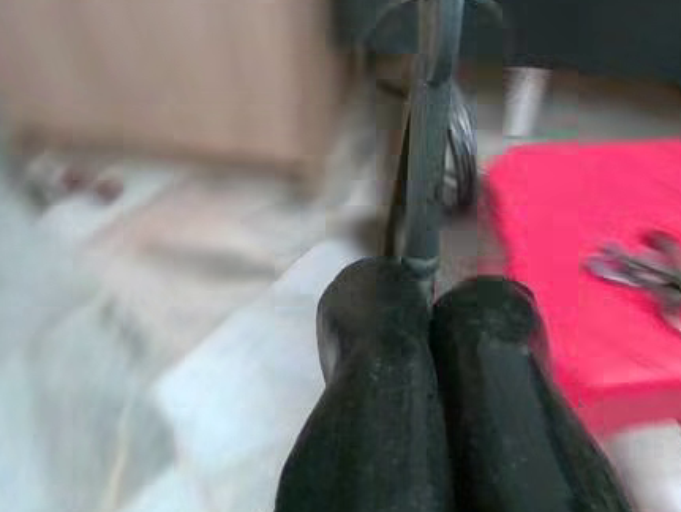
Input: Can you tell me whether the spot at pixel (605, 195) or the spot at pixel (214, 387) is closer to the camera?
a: the spot at pixel (214, 387)
b: the spot at pixel (605, 195)
Output: b
Input: Range to the spot at pixel (661, 35)?
a: 23.0 inches
b: 38.9 inches
Output: b
Input: From the camera, how far is the spot at pixel (506, 214)?
a: 57.8 inches
b: 21.4 inches
c: 35.2 inches
d: 94.8 inches
Output: b
